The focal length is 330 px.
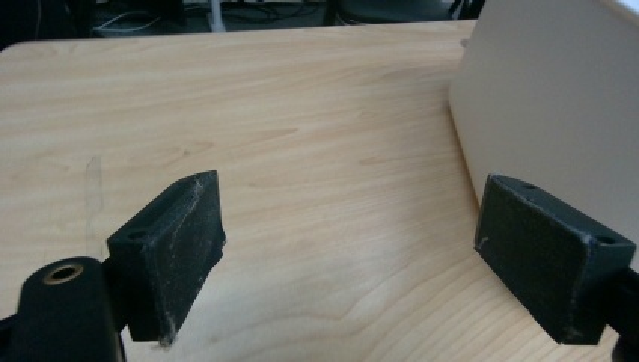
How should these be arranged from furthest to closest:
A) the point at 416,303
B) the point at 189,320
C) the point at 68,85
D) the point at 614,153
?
the point at 68,85, the point at 416,303, the point at 189,320, the point at 614,153

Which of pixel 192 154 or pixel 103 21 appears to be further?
pixel 103 21

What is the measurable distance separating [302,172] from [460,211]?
0.404ft

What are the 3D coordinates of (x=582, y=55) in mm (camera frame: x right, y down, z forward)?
(134, -65, 166)

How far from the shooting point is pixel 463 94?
0.297 metres

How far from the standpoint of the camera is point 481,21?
0.274 meters

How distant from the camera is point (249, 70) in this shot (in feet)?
1.132

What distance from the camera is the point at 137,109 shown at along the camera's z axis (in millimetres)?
281

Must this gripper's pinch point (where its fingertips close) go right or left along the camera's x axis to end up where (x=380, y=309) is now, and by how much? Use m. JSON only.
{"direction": "right", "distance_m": 0.025}

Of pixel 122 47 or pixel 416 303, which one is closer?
pixel 416 303

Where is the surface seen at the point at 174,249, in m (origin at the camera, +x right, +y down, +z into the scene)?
(-0.032, 0.015, 0.072)

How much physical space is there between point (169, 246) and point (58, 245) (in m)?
0.173

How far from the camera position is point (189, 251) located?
7.9 cm

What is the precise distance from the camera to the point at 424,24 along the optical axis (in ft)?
1.618

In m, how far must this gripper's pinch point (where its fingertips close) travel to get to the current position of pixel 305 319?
0.096

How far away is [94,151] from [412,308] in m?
0.248

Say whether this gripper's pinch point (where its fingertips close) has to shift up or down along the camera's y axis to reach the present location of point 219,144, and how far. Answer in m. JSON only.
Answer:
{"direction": "up", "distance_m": 0.038}

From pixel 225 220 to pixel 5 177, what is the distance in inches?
5.96

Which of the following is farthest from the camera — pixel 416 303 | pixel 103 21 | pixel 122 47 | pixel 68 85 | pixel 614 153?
pixel 103 21

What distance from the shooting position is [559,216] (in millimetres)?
72

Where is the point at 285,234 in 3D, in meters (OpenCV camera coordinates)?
(-0.022, 0.035, 0.214)

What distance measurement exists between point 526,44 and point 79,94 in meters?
0.354

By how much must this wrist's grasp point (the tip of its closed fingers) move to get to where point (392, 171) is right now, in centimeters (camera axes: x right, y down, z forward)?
(5.0, -1.6, 15.3)

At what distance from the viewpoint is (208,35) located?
387mm

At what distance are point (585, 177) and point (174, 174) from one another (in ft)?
0.815

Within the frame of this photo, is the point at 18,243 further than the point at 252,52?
No

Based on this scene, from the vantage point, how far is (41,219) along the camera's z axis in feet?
0.657
